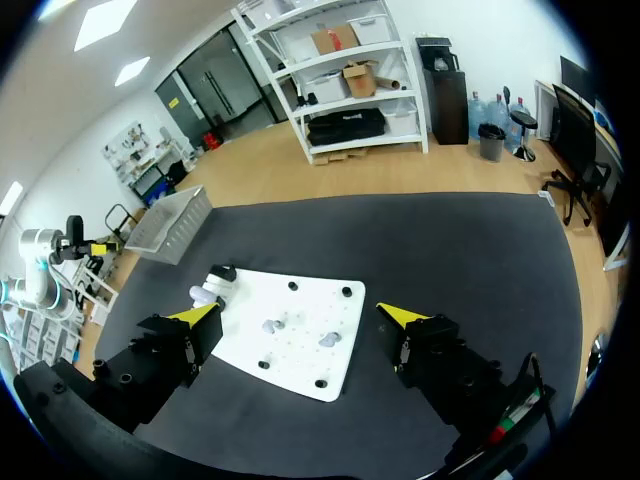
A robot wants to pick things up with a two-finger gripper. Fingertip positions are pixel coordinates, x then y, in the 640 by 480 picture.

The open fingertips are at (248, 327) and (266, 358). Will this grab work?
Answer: No

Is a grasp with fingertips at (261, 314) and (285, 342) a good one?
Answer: Yes

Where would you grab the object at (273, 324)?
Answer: [[272, 317], [277, 339]]

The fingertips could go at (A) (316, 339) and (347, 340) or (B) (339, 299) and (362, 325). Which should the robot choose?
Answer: A

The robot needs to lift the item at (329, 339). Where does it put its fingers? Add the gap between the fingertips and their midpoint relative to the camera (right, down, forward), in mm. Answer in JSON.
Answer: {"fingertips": [[324, 333], [342, 354]], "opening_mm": 36, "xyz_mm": [32, 132, 228]}

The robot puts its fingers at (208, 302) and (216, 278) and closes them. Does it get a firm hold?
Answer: No

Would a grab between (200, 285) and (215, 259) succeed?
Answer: No

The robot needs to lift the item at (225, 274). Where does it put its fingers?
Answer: [[220, 289], [230, 262]]

